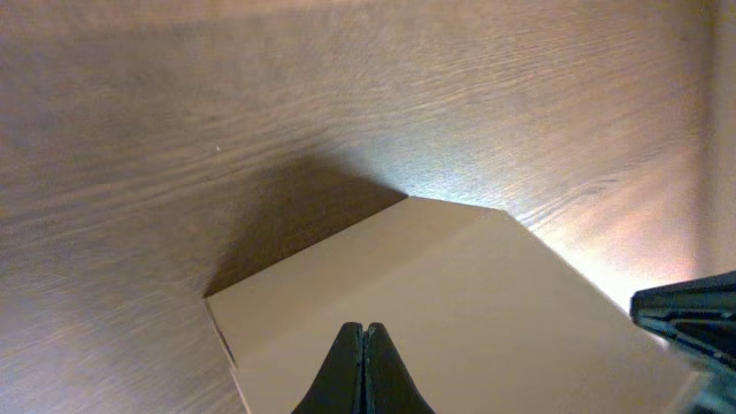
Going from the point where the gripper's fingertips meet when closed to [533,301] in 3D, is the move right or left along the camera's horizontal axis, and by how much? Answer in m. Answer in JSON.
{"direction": "right", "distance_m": 0.089}

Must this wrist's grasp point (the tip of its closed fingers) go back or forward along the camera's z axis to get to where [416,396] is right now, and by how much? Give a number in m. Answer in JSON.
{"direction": "back", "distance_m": 0.037}

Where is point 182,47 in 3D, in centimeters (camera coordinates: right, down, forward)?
(-12.3, -10.5, 24.3)

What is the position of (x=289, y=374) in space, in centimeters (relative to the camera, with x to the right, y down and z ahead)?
(-4.0, 8.2, 18.4)

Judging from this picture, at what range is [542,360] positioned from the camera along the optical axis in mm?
176

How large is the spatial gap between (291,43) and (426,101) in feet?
0.43

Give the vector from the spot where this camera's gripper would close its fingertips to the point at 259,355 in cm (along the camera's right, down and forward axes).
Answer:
(-5.6, 4.3, 9.6)

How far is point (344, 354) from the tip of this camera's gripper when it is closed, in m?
0.02

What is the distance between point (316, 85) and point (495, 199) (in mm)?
228

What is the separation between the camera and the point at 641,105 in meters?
0.54

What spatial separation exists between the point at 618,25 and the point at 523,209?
28.8 cm

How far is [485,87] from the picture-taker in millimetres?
379

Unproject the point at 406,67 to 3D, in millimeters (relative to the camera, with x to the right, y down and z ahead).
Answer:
(32, -124, 330)

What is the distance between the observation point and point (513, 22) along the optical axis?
0.39 m

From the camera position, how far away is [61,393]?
0.760ft

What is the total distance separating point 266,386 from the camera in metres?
0.18

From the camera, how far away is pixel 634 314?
0.17m

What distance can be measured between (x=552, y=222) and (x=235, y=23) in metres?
0.41

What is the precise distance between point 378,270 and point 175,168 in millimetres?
152

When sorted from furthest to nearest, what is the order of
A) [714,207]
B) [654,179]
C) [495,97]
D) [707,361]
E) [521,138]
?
[714,207]
[654,179]
[521,138]
[495,97]
[707,361]

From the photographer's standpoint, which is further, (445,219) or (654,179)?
(654,179)

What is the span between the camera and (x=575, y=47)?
445 mm

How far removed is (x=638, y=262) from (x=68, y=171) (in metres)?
0.72

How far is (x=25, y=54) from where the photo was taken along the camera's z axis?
20.6 cm

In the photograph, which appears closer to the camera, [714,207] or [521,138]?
[521,138]

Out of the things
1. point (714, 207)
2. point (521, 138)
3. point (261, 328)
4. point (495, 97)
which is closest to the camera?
point (261, 328)

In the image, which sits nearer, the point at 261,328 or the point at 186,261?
the point at 261,328
